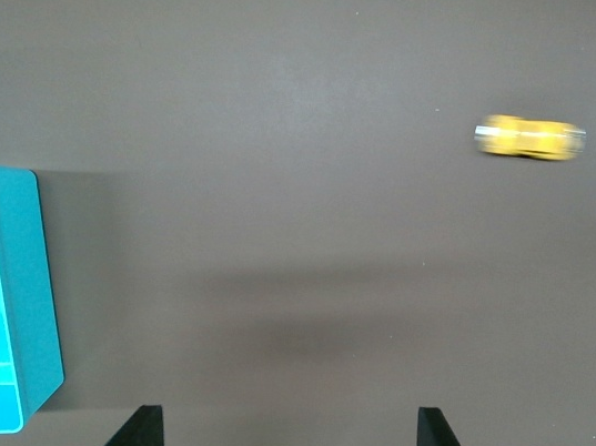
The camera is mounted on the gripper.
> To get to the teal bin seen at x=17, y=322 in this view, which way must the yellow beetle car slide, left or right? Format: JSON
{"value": "left"}
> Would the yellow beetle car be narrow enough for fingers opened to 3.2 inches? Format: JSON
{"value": true}
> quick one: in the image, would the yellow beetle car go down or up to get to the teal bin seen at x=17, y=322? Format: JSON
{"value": "down"}
